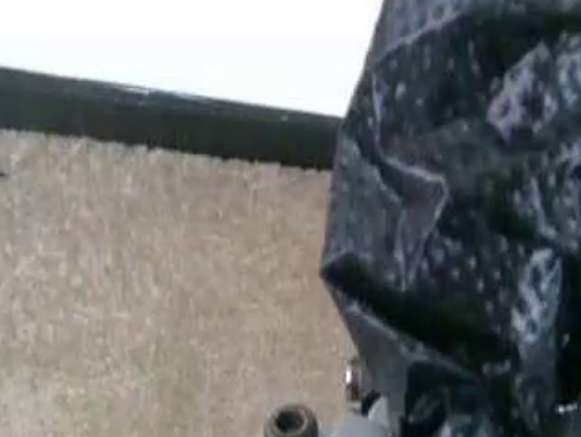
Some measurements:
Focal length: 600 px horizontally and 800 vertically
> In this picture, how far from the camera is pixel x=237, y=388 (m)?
0.466m.
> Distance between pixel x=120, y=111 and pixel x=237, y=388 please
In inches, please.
7.3in.
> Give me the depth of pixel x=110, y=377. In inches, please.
17.8in.
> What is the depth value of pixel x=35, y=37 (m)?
0.444m.
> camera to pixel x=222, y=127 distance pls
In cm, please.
50.6cm.
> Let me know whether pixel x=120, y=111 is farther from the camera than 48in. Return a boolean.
False
